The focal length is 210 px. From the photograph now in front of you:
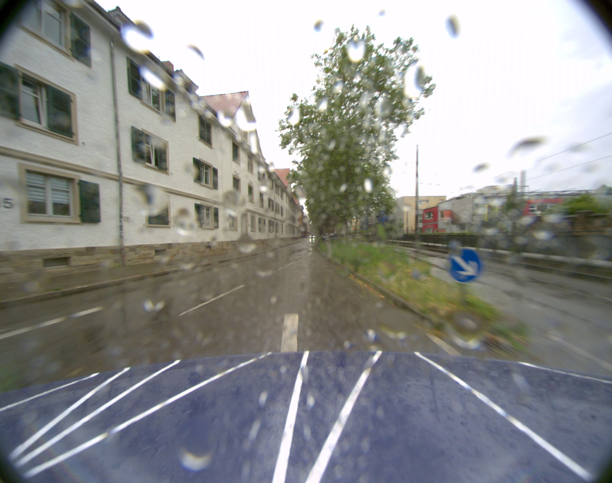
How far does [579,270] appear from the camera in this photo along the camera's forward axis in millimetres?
6080

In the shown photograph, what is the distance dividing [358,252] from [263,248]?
1545 cm

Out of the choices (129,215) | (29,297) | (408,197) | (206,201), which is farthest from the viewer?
(408,197)

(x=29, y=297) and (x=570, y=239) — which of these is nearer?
(x=29, y=297)

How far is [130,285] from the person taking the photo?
7139 mm

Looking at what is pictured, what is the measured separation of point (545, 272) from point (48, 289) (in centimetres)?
1408

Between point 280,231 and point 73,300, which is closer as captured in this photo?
point 73,300

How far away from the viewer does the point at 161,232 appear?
37.4ft

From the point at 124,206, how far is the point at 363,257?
34.5 feet

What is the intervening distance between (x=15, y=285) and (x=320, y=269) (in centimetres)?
910

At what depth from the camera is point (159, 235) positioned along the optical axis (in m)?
11.3

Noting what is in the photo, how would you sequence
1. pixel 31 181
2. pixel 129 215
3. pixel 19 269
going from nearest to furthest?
pixel 19 269
pixel 31 181
pixel 129 215

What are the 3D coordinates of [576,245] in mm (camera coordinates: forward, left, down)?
(6857, -8593, 61)

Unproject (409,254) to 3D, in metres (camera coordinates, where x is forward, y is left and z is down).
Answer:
(7.97, -3.78, 0.39)

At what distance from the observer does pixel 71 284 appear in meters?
6.47

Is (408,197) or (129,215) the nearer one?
(129,215)

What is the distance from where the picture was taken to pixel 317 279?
8.01 meters

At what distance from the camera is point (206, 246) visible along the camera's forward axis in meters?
14.8

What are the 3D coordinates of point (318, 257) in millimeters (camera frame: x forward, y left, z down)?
(11339, -575, 726)

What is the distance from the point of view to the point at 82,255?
8.00m

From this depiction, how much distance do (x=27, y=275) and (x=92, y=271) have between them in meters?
1.70

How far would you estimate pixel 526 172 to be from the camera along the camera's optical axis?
29.5 feet

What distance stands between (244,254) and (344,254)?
9.11 m
